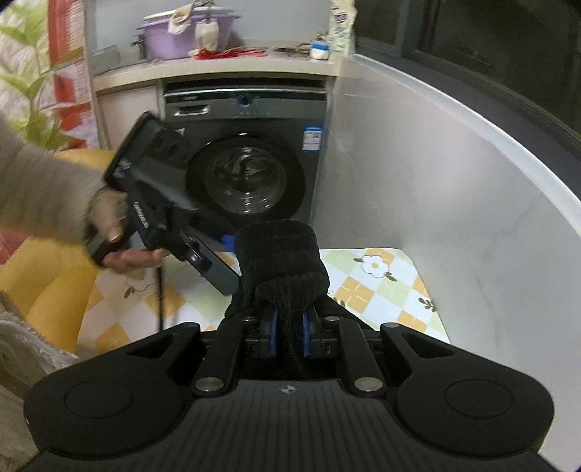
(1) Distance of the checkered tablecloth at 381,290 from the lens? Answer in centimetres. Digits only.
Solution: 43.1
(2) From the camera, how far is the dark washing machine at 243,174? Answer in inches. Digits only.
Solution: 44.2
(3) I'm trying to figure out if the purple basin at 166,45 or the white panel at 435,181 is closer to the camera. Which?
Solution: white panel
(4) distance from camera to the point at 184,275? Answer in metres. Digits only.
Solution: 0.425
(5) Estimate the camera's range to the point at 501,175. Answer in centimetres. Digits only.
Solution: 24.5
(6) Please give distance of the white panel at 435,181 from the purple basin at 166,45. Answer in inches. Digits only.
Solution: 43.7
